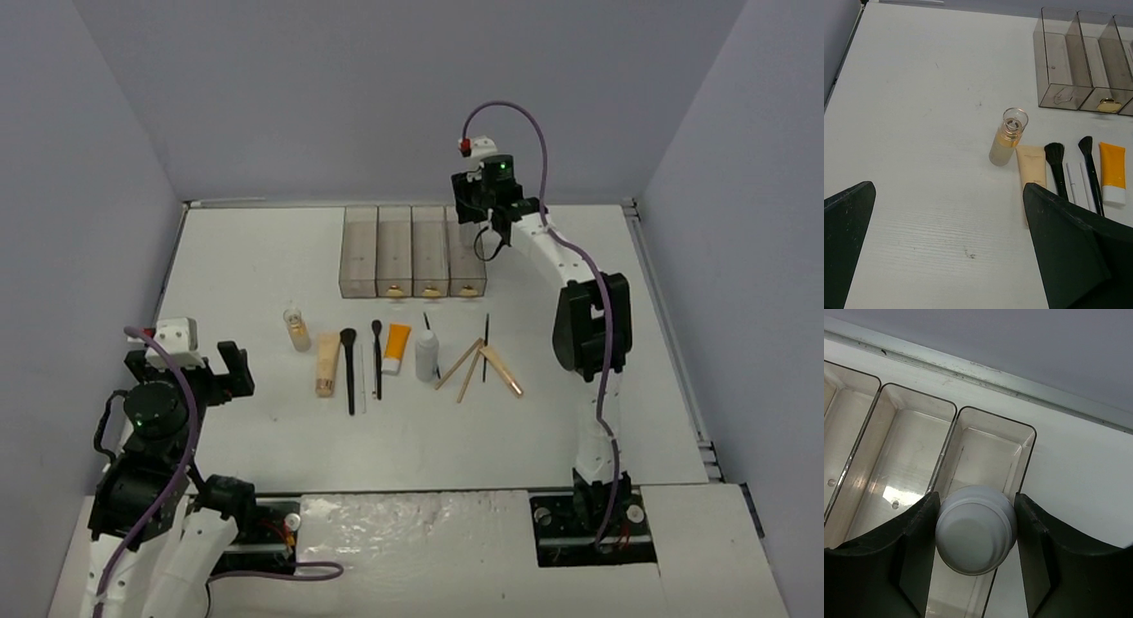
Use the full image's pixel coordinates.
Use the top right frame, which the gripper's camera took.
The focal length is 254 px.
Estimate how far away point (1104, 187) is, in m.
0.41
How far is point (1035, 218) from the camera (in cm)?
12.8
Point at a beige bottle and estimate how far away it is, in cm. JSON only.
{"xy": [1009, 136], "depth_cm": 35.3}
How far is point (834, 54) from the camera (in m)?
0.54
